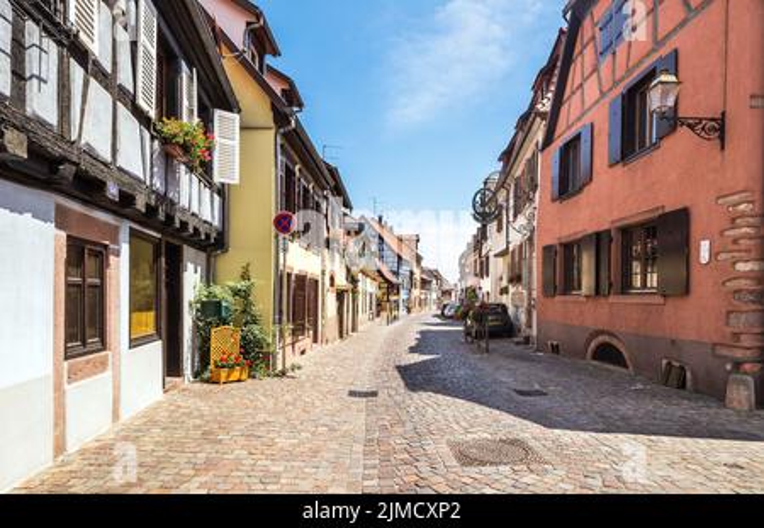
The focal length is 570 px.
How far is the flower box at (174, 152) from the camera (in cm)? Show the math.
Opposite edges: (163, 144), (188, 160)
Real size ≈ 41.2 cm
Size in the image = √((188 - 163)² + (160 - 144)²) = 30 px
Distance from the camera = focal length · real size / size in the image = 570 · 41.2 / 30 = 782.8 cm
